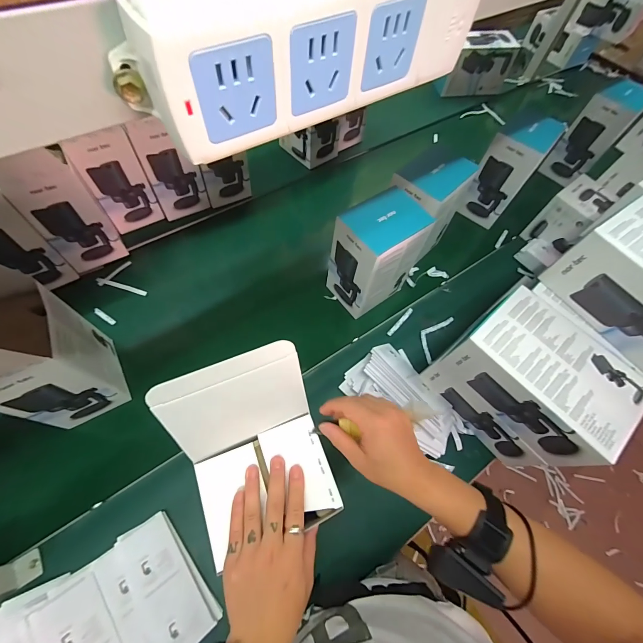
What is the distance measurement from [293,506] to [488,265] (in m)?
0.779

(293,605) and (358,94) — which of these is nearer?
(358,94)

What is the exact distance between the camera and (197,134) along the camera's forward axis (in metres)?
0.131

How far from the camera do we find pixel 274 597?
301 mm

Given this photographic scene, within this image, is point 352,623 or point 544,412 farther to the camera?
point 544,412

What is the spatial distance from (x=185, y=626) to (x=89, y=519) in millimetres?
235

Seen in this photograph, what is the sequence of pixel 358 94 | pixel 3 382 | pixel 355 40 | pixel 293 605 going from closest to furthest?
pixel 355 40 → pixel 358 94 → pixel 293 605 → pixel 3 382

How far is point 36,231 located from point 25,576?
0.591 meters

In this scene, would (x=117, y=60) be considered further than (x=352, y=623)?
No

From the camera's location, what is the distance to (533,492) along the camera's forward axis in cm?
131.1

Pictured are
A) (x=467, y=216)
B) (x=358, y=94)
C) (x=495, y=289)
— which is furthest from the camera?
(x=467, y=216)

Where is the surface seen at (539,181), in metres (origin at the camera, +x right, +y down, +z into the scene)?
(0.721, -0.463, 1.046)

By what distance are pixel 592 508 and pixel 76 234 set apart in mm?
1977

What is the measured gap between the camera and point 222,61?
116 millimetres

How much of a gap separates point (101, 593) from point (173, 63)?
67.8 cm

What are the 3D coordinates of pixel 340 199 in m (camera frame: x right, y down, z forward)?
(0.067, -0.426, 1.106)

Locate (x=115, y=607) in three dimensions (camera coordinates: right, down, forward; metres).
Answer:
(-0.308, 0.428, 0.474)

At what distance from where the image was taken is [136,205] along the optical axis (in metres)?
0.758

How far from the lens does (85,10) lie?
0.353ft

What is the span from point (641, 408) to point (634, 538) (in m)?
1.342

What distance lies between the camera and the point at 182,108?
0.120 meters

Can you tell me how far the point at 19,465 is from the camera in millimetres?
602

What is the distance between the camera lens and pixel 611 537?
1242 millimetres
